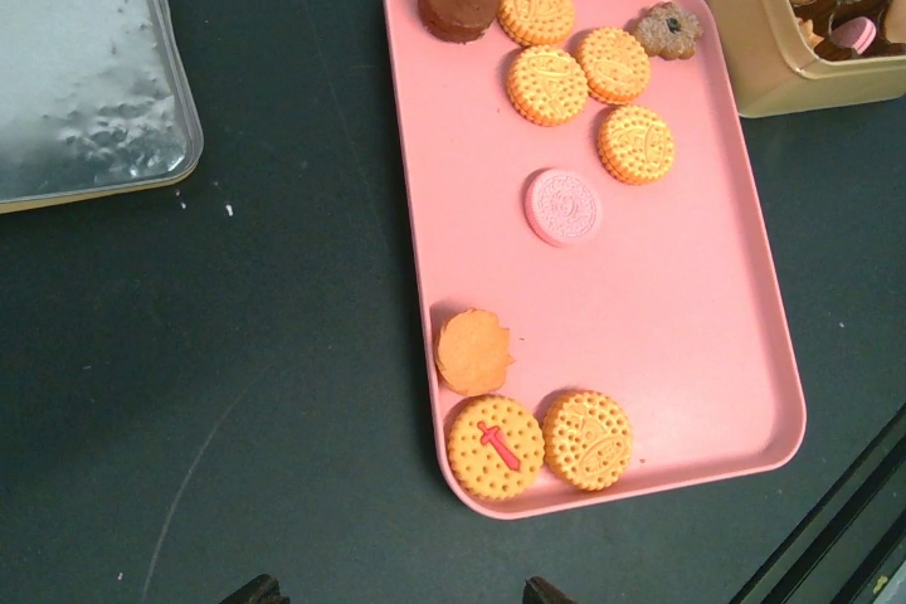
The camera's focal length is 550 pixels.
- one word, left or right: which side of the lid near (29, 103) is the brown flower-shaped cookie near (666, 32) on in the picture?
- Right
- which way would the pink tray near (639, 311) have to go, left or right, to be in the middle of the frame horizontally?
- Left
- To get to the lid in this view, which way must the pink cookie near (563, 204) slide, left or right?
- Left
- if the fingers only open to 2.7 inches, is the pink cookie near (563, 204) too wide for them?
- No
